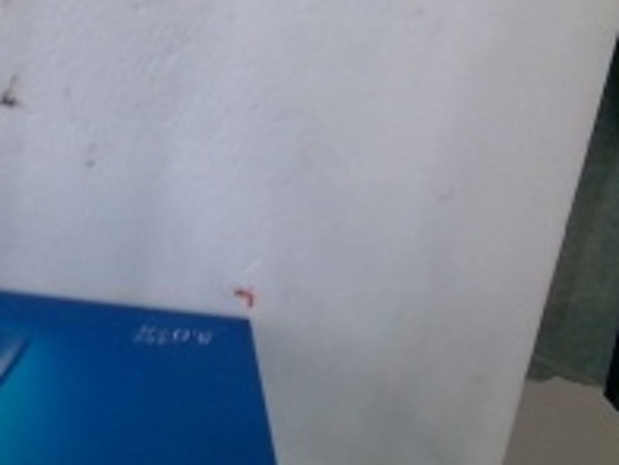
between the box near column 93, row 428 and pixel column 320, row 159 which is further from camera pixel column 320, row 159
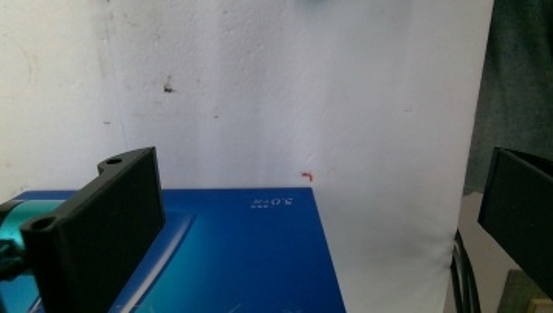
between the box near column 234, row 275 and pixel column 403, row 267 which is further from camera pixel column 403, row 267
